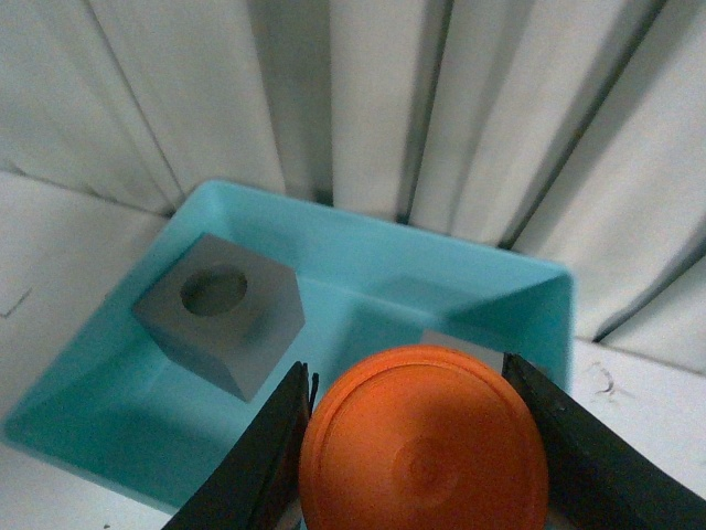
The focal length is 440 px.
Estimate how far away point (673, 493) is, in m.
0.061
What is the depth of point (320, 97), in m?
0.299
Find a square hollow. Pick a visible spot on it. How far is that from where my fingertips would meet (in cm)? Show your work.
Where the fingertips would meet: at (388, 369), depth ≈ 10.0 cm
Square hollow: at (224, 314), depth ≈ 31.4 cm
Forward = object depth − fingertip depth = 31.4 − 10.0 = 21.4 cm
Right of the fingertips ≈ -10.0 cm
Down from the fingertips ≈ 0.9 cm
Total distance = √(forward² + right² + down²) = √(21.4² + (-10.0)² + 0.9²) = 23.6 cm
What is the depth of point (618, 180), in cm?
26.1
